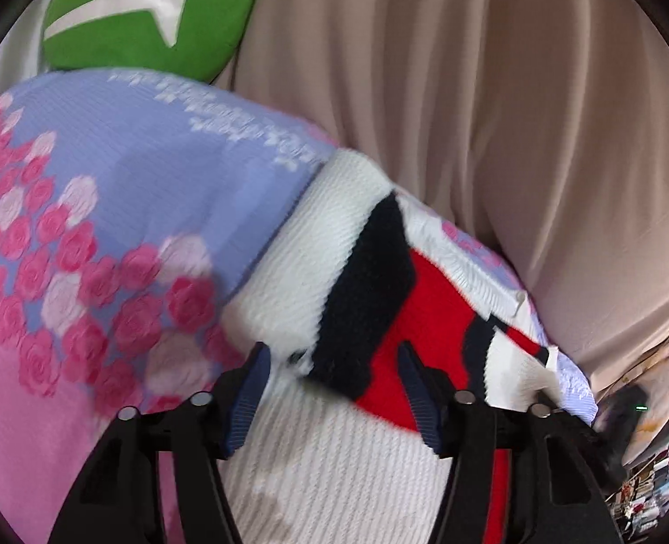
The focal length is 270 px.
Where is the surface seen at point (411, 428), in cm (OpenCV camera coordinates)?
(5.3, 10.6, 15.6)

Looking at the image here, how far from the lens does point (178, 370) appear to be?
0.106 meters

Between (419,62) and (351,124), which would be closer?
(419,62)

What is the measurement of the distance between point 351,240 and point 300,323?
2.91 inches

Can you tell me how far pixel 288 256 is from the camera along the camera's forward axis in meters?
0.152

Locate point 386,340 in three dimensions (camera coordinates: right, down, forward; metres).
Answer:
(0.034, 0.045, 0.173)

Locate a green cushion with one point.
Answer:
(135, 35)

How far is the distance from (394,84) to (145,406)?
0.363 metres

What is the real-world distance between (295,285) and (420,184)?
0.282 metres

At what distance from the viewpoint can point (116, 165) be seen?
0.122 m

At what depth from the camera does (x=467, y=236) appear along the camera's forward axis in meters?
0.361

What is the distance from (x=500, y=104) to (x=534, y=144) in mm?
62

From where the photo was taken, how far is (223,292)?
0.443 ft

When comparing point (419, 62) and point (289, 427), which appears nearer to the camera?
point (289, 427)

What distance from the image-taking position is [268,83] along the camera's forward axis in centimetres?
27.8

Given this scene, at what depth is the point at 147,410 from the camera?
0.090 meters

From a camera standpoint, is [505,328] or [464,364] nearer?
[464,364]

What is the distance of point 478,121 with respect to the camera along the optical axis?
0.831ft
